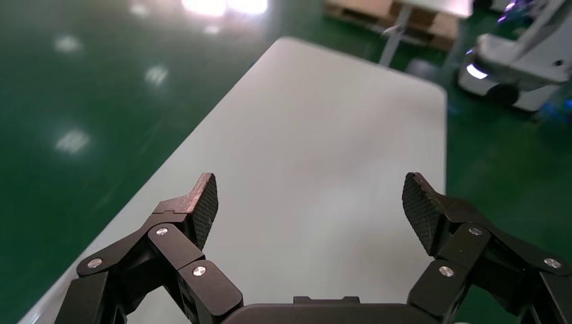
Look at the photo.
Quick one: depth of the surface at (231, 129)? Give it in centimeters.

60.4 cm

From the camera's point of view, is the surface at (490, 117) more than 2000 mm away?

no

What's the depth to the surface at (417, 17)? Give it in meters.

1.830 m

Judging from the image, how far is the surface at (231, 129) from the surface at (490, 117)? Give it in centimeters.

159.5 cm

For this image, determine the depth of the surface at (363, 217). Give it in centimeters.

55.2 cm

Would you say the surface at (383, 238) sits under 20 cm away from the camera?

no

